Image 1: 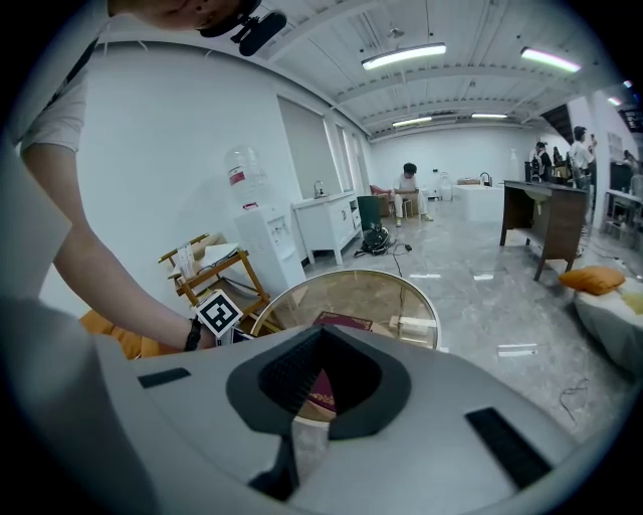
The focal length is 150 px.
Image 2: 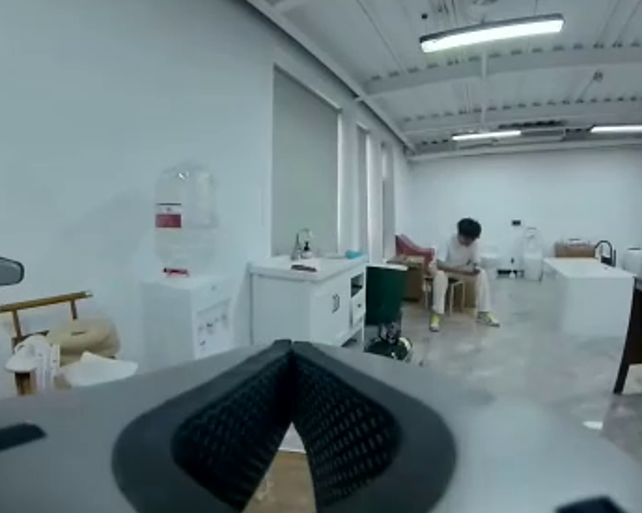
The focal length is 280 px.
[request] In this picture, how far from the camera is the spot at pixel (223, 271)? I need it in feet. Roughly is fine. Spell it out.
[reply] six feet
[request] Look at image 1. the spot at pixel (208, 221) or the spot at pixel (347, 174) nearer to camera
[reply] the spot at pixel (208, 221)
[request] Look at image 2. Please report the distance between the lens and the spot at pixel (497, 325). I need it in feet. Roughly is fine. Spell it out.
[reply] ten feet
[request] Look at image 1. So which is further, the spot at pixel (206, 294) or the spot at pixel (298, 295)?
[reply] the spot at pixel (206, 294)
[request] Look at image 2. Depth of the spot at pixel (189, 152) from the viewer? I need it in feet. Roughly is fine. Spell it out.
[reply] five feet
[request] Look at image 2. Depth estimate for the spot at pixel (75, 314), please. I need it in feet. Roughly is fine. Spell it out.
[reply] three feet
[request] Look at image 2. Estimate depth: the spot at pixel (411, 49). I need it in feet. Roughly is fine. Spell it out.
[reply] eight feet
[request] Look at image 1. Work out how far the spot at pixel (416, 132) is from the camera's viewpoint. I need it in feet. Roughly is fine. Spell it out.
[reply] thirteen feet
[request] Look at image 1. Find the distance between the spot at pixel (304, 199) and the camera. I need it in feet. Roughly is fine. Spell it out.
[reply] seven feet
